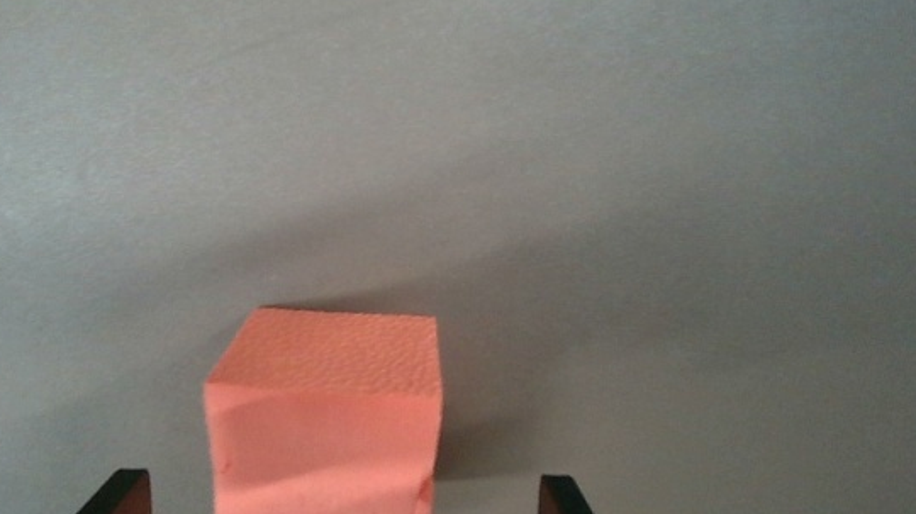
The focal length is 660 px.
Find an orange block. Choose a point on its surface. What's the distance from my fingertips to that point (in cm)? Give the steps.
Where the fingertips would meet: at (345, 512), depth ≈ 16.4 cm
Orange block: at (323, 401), depth ≈ 15.8 cm
Ahead = object depth - fingertip depth = 15.8 - 16.4 = -0.6 cm
Right of the fingertips ≈ -0.5 cm
Down from the fingertips ≈ -2.9 cm
Total distance = sqrt(ahead^2 + right^2 + down^2) = sqrt((-0.6)^2 + (-0.5)^2 + (-2.9)^2) = 3.0 cm
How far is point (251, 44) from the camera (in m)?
0.19
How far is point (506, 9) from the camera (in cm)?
18.7
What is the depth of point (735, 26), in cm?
18.5
